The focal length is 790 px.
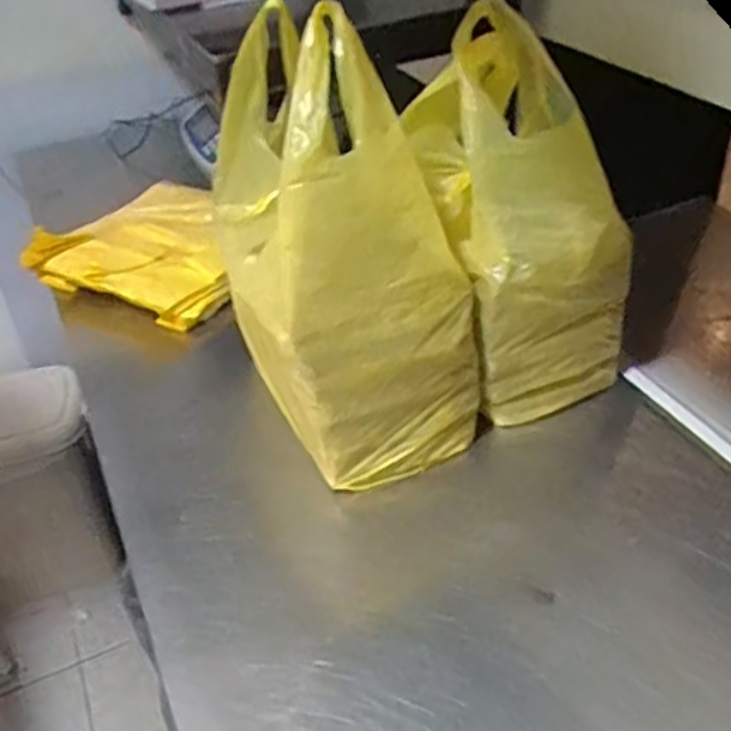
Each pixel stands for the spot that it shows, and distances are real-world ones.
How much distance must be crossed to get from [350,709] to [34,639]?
1.151 meters

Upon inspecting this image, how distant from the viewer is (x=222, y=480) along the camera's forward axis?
707mm

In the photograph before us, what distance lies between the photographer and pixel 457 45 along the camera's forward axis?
0.578 m

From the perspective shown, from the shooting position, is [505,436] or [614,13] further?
[614,13]

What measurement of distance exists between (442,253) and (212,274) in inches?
14.95

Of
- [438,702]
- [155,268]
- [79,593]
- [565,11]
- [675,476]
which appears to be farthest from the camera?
[79,593]

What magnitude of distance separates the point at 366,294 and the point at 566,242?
16.1 cm

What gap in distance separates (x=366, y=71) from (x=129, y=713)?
118.3 cm

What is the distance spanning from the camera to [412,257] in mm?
578

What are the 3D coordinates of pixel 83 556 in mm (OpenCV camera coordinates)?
(-520, 353, 1458)

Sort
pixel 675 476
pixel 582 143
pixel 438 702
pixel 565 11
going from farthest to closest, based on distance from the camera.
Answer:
1. pixel 565 11
2. pixel 675 476
3. pixel 582 143
4. pixel 438 702

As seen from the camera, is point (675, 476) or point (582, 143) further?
point (675, 476)

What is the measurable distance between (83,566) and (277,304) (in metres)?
1.061

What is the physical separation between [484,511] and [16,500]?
41.78 inches

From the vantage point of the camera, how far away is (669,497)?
2.118ft

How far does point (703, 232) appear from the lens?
102.3cm

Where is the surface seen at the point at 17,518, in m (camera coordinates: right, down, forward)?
(-0.630, 0.277, 1.429)

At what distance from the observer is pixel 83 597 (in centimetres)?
146.5

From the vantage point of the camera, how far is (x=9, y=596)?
1478 millimetres

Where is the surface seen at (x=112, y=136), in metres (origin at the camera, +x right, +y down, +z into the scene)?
(-0.357, -0.323, 1.113)

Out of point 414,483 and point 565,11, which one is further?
point 565,11

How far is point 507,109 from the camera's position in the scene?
65.6cm

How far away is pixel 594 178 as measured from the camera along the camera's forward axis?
601 mm
